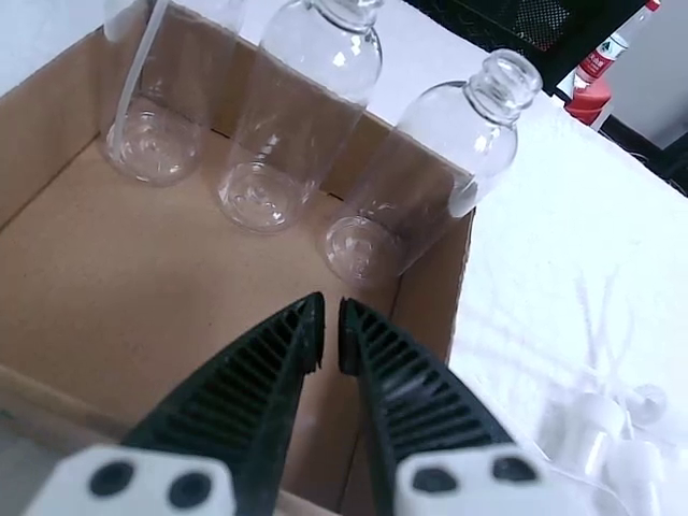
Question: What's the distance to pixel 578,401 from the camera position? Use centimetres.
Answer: about 25.3 centimetres

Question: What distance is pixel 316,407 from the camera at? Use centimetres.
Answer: about 19.8 centimetres

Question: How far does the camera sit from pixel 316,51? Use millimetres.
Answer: about 160 millimetres

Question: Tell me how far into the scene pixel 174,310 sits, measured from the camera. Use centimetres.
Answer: about 19.8 centimetres

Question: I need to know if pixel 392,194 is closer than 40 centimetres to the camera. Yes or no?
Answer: yes

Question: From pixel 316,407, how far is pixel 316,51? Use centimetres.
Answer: about 13.5 centimetres

